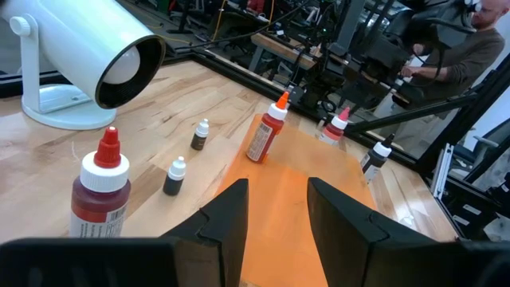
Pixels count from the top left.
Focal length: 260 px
<question>Looking at this photo, what's the depth of the cylinder at (x=84, y=48) (cm)? Leave out the unit.</question>
<answer>25.6</answer>
<question>Could you tell me the side and height adjustment to line the gripper up with the cylinder at (x=84, y=48) (cm)?</question>
<answer>left 18.3 and up 6.0</answer>
<question>is the red bottle at (x=100, y=183) more right than the gripper fingers
(Y/N)</question>
<answer>N</answer>
<question>What is the distance that the fingertips are from the tilted orange-tipped bottle at (x=267, y=131) (cm)? Leave out the unit.</question>
<answer>28.9</answer>
<question>Need depth of the red bottle at (x=100, y=183) from the camera. (in cm) Leave out the unit.</question>
<answer>16.0</answer>
